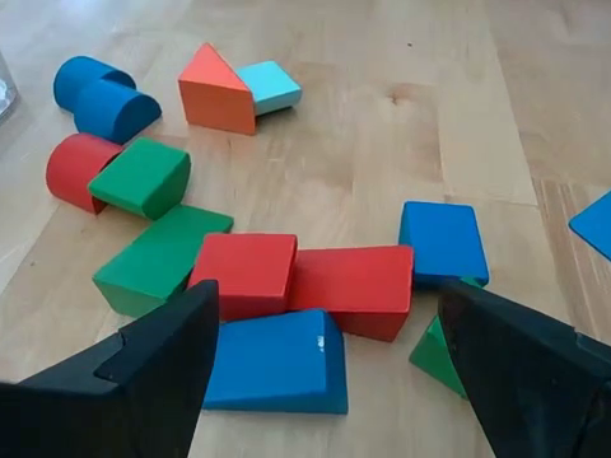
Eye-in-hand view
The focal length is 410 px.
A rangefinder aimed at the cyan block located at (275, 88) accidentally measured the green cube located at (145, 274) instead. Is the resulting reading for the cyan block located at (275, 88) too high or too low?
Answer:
Too low
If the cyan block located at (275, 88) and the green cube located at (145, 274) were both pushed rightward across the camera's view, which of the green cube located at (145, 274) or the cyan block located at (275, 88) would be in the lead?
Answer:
The cyan block
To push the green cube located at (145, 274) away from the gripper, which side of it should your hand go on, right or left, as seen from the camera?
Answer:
Right
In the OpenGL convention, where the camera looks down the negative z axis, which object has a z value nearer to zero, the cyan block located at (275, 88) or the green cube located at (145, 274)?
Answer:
The green cube
